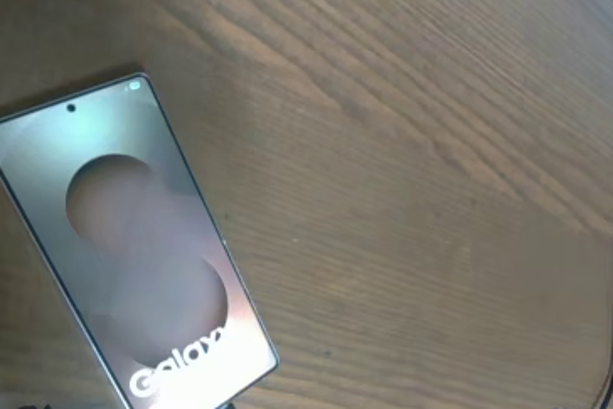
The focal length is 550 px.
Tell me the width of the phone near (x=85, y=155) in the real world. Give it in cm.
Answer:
About 7.6 centimetres.
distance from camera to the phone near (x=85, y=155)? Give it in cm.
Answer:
About 24.1 centimetres.
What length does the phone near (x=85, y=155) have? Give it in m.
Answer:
About 0.161 metres.
